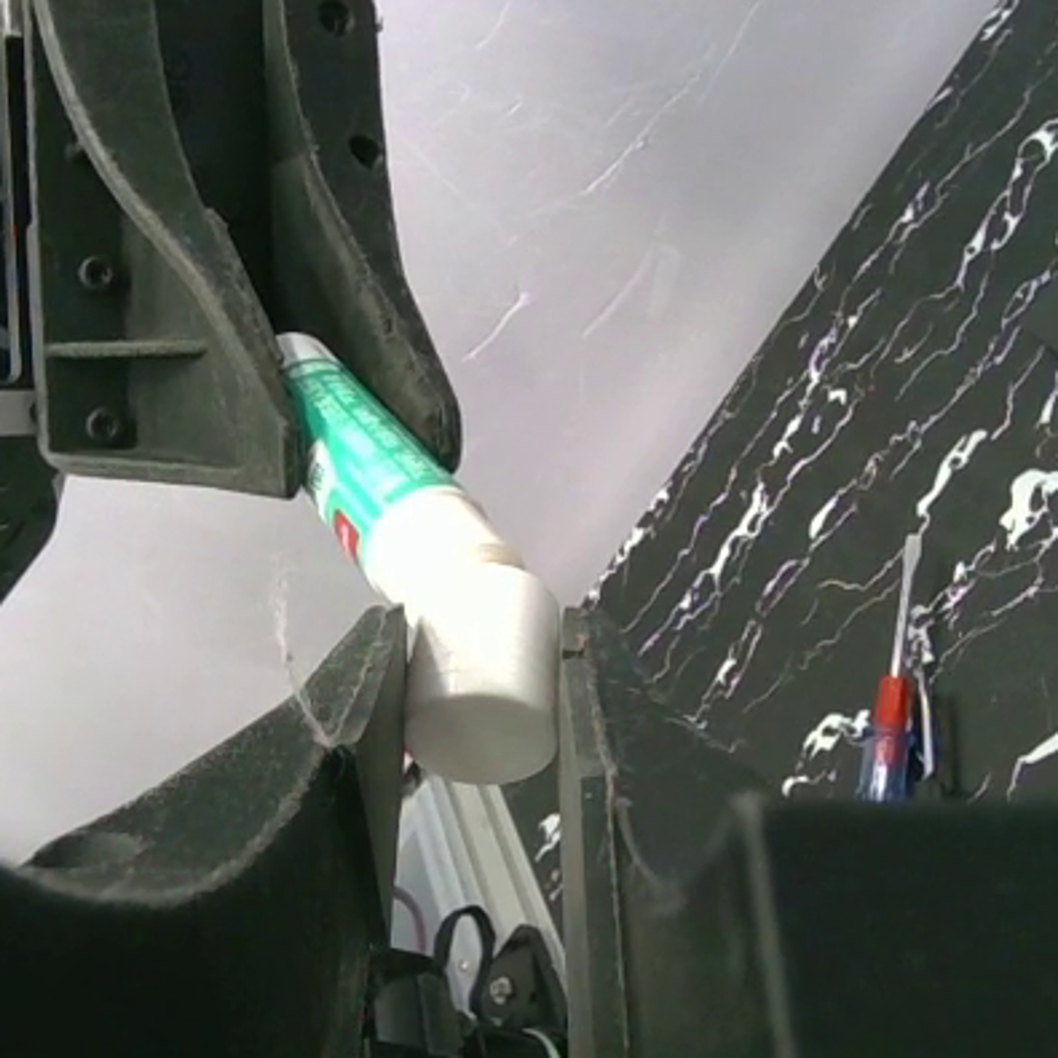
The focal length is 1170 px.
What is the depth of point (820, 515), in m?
0.64
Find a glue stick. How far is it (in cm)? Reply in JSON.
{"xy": [421, 542], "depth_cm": 15.7}
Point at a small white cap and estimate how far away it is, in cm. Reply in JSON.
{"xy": [483, 614], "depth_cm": 14.4}
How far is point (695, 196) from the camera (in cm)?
74.9
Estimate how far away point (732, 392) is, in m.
0.76
